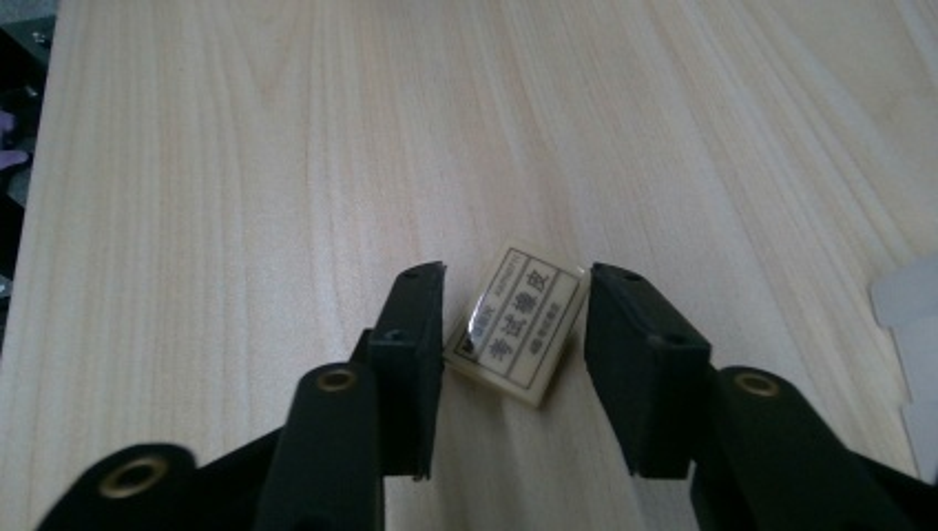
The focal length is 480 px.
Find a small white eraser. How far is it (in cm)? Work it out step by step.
Location: (505, 341)
Opposite edges: (489, 383), (548, 254)
Span in the image = √((548 − 489)² + (383 − 254)²) = 142 px
True span ≈ 3.1 cm
Distance = focal length × true span ÷ span in the image = 480 × 3.1 ÷ 142 = 10.5 cm
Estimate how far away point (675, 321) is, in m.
0.072
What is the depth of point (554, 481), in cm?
10.4
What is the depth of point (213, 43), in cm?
15.4
